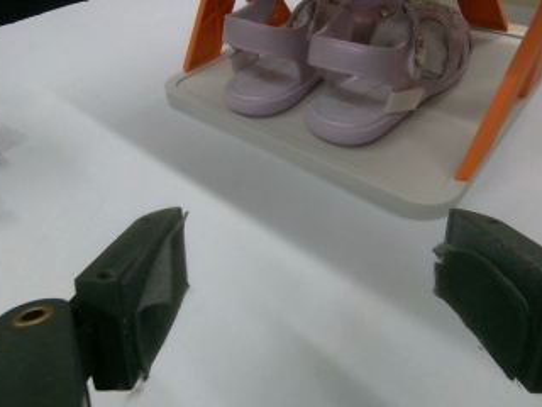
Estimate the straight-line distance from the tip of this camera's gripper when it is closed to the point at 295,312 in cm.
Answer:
6.9

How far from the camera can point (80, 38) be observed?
41.6 centimetres

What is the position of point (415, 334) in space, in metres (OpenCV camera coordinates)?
(0.061, 0.056, 0.154)

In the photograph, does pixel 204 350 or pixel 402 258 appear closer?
pixel 204 350

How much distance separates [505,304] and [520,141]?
0.21m

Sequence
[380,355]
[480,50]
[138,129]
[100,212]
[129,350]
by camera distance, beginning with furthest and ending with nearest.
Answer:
[480,50] → [138,129] → [100,212] → [380,355] → [129,350]

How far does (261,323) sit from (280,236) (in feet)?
0.16

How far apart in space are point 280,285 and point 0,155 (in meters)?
0.23

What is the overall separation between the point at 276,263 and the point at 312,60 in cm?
12.1

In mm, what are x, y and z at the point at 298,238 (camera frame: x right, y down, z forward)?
(15, 18, 195)

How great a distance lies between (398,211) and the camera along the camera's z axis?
0.20m

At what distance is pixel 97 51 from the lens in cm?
38.6

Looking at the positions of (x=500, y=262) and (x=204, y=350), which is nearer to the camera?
(x=500, y=262)

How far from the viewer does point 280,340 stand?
0.517ft

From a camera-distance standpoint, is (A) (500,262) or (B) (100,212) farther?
(B) (100,212)

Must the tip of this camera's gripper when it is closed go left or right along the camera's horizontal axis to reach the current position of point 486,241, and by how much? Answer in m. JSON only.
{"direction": "right", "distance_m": 0.038}

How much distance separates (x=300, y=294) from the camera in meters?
0.17

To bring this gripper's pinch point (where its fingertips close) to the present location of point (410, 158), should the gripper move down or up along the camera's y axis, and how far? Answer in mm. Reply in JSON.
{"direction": "up", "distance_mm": 34}

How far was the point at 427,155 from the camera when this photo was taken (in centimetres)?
22.2

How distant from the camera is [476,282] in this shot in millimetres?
85

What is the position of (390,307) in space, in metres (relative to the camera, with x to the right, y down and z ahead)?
(0.054, 0.047, 0.163)

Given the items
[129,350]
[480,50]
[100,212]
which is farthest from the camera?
[480,50]

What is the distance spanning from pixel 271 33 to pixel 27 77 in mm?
266

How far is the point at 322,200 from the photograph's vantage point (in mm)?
212

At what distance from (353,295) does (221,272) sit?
6.5 centimetres

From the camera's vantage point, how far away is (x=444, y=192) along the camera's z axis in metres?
0.20

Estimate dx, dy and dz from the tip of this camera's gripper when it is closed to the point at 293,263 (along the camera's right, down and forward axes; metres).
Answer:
(0.000, 0.024, 0.072)
